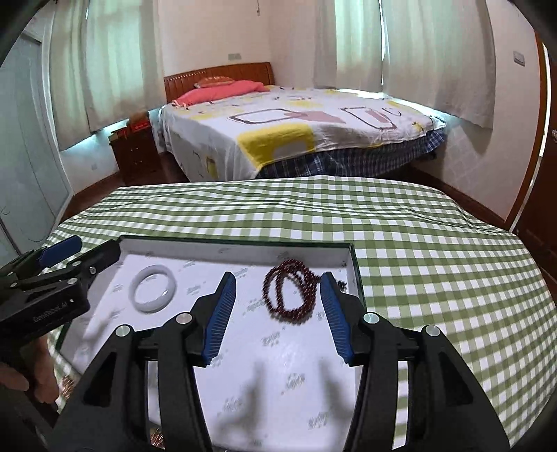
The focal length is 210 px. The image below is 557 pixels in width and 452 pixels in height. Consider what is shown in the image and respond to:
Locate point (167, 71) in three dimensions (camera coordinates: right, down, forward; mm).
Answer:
(-1235, -1701, 1681)

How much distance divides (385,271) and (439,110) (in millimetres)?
1440

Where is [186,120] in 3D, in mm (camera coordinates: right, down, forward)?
(-441, -499, 876)

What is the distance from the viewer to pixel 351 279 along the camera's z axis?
213 millimetres

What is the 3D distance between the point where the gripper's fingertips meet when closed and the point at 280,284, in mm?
104

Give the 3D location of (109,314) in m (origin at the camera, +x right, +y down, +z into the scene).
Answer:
(-0.220, 0.117, 0.195)

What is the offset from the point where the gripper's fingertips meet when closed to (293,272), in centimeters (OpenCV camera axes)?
(1.5, 1.7, 10.7)

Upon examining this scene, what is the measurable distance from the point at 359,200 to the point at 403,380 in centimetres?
32.5

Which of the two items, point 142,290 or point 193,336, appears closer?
point 193,336

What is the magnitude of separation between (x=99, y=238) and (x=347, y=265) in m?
0.45

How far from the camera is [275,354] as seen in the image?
0.17m

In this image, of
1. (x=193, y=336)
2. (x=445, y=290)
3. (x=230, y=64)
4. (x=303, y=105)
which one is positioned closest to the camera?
(x=193, y=336)

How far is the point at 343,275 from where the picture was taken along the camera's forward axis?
0.769 feet

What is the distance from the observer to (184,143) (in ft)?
3.06

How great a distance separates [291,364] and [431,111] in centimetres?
167.5

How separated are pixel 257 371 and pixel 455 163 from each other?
1.69m

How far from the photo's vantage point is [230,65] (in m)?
2.01

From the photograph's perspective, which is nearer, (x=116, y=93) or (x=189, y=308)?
(x=189, y=308)

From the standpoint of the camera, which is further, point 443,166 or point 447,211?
point 443,166

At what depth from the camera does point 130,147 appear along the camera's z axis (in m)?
1.60

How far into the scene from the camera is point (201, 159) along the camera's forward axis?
75.0cm

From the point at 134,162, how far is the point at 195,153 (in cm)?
145.8

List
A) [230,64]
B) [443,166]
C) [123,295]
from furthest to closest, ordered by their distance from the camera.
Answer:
[230,64], [443,166], [123,295]

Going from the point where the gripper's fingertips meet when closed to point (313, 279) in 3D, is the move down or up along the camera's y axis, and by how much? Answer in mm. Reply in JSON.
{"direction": "down", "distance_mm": 23}

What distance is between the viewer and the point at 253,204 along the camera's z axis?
36.1 centimetres

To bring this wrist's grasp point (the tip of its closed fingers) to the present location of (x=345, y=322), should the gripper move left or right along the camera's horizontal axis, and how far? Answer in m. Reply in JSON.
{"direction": "right", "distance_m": 0.025}

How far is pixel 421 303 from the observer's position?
7.68 inches
